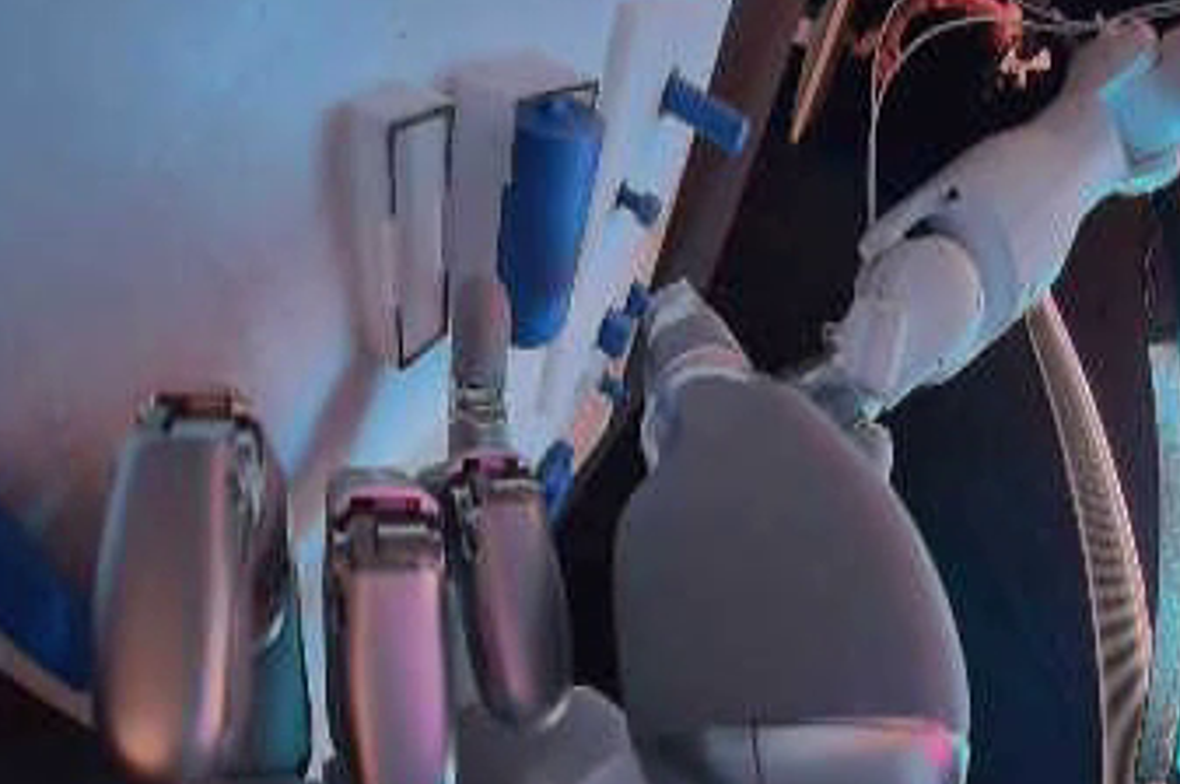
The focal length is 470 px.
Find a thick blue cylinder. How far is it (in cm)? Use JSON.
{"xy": [558, 141], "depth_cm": 10.9}
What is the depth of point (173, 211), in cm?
6.2
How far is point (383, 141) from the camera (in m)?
0.086
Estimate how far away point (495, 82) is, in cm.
10.5
